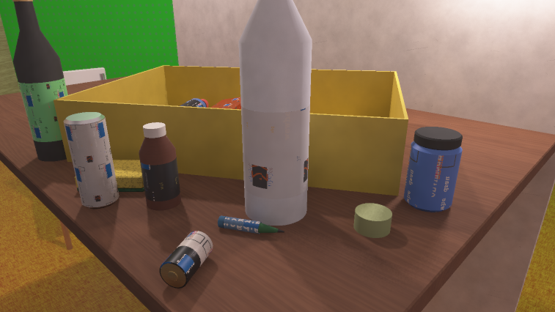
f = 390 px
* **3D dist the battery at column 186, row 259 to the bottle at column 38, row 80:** 19 in.
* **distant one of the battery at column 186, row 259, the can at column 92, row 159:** The can.
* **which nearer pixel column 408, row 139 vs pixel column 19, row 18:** Pixel column 19, row 18.
